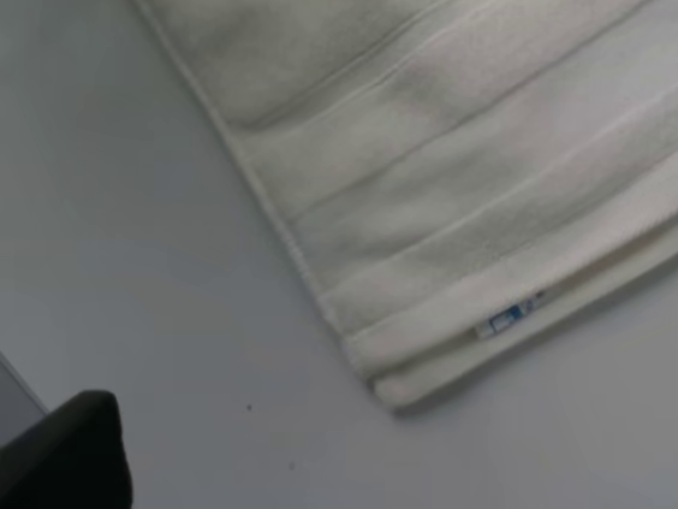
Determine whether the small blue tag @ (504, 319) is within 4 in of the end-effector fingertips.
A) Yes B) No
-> B
